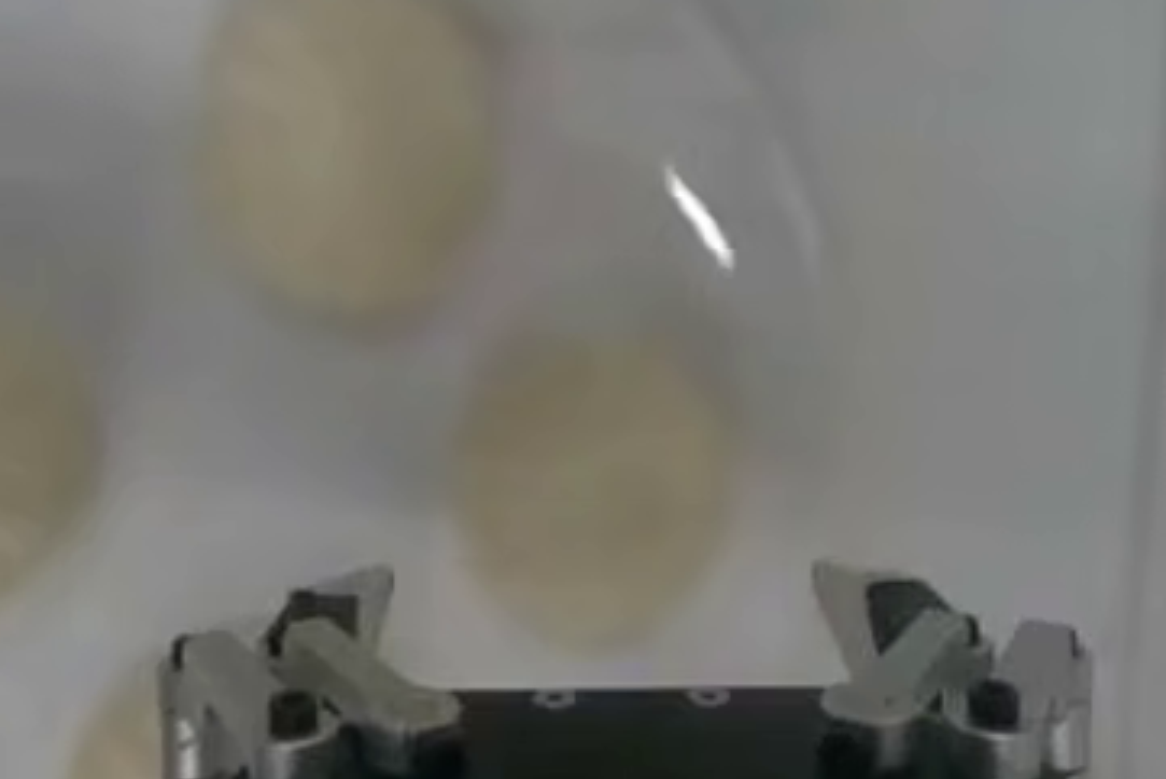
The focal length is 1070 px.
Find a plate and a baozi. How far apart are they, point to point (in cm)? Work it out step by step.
Plate: at (1, 59), depth ~ 24.5 cm
Baozi: at (592, 483), depth ~ 30.1 cm
Offset in the image plane ~ 17.3 cm
Depth offset = 30.1 - 24.5 = 5.6 cm
Total distance = sqrt(offset in the image plane**2 + depth offset**2) = sqrt(17.3**2 + 5.6**2) = 18.2 cm
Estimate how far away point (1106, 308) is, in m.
0.376
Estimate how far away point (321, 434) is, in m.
0.275
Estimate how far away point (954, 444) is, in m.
0.351
